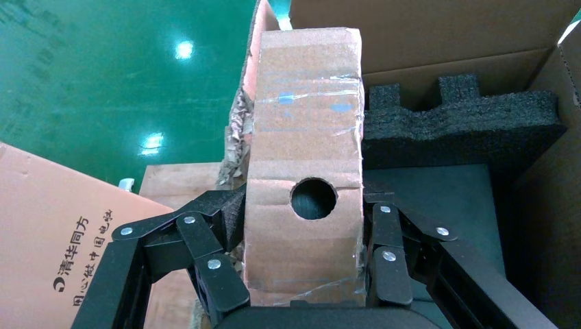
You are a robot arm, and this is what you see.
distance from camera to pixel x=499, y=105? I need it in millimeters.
354 mm
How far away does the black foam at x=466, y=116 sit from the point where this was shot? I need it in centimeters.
36.4 cm
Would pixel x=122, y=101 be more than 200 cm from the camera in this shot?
no
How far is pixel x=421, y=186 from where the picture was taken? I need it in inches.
17.8 in
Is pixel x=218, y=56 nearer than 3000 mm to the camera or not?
yes
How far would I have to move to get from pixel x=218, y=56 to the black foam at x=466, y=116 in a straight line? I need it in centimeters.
132.9 cm
